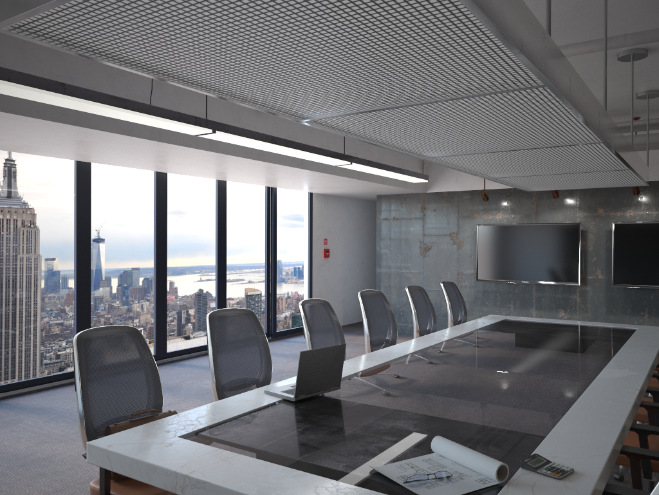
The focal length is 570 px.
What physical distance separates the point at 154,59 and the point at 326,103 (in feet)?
3.09

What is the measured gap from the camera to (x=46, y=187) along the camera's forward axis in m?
6.36

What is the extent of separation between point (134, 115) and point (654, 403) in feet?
12.3

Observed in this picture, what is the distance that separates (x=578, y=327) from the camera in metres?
6.02

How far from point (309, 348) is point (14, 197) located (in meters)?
3.87

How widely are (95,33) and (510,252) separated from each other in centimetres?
823

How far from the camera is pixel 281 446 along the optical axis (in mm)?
2423

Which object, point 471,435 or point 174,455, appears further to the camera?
point 471,435

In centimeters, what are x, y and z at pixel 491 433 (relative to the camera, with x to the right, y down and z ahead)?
(74, 85, 261)

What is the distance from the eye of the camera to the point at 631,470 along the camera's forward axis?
8.82ft

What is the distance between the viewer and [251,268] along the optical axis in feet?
30.2

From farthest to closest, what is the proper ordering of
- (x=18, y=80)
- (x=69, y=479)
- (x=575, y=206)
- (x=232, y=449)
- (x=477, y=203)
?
(x=477, y=203), (x=575, y=206), (x=69, y=479), (x=18, y=80), (x=232, y=449)

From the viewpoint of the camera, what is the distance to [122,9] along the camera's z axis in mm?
1728

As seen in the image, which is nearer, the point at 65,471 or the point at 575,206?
the point at 65,471

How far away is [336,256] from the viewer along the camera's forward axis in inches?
440

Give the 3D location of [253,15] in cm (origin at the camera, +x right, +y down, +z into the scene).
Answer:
(-24, -72, 177)

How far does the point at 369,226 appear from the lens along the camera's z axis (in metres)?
12.3

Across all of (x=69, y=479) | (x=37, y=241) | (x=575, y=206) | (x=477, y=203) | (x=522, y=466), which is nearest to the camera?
(x=522, y=466)

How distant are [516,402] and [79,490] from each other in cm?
281

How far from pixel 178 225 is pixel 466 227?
15.7 ft

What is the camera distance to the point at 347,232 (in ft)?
37.7

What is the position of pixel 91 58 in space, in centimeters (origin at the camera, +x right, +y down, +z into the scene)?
(-88, -70, 212)
